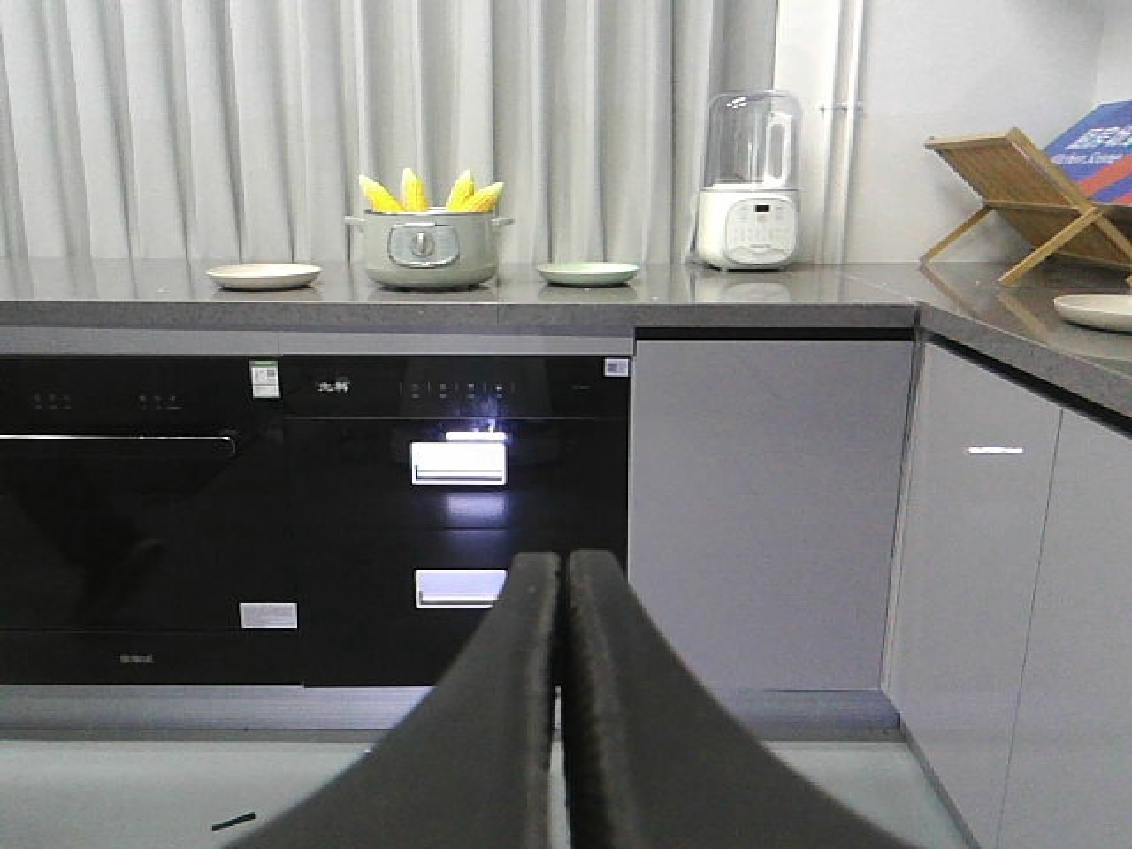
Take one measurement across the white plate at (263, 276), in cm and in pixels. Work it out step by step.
Actual span ≈ 17.6 cm
Edge pixels: (211, 276), (315, 276)
Apparent span = 315 - 211 = 104 px
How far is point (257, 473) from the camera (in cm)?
152.5
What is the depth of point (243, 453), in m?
1.51
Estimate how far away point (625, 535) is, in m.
1.53
